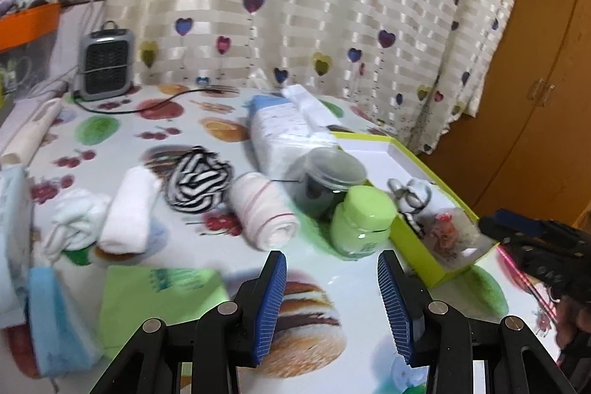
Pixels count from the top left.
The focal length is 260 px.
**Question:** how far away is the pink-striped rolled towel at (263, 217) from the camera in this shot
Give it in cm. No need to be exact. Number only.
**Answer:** 21

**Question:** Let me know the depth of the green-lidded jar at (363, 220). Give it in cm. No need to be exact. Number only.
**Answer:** 23

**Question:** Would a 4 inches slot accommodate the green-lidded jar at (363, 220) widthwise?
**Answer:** yes

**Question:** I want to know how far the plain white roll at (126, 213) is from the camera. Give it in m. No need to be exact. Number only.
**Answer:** 0.18

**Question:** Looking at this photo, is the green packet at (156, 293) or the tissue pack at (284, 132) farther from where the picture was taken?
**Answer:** tissue pack

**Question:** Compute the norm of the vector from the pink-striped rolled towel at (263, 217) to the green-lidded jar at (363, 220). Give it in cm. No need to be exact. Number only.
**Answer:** 9

